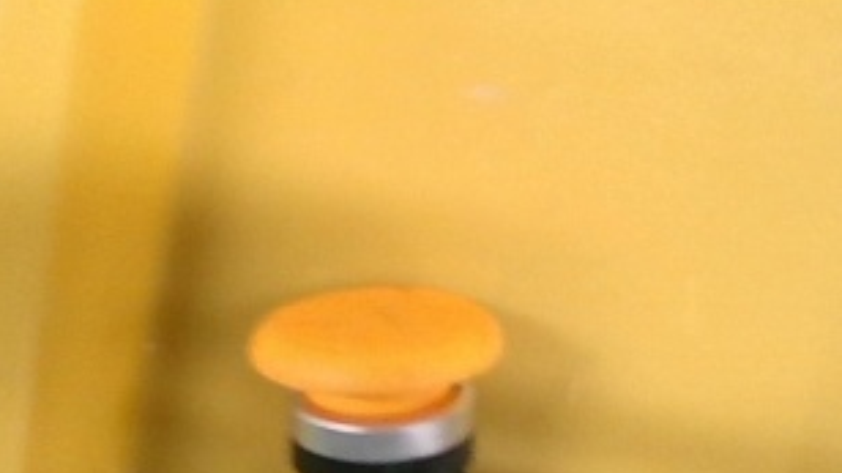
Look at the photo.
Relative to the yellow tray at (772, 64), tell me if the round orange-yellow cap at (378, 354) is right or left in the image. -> left
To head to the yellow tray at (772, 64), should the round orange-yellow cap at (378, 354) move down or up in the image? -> up
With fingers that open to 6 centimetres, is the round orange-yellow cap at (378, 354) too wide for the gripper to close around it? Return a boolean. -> false
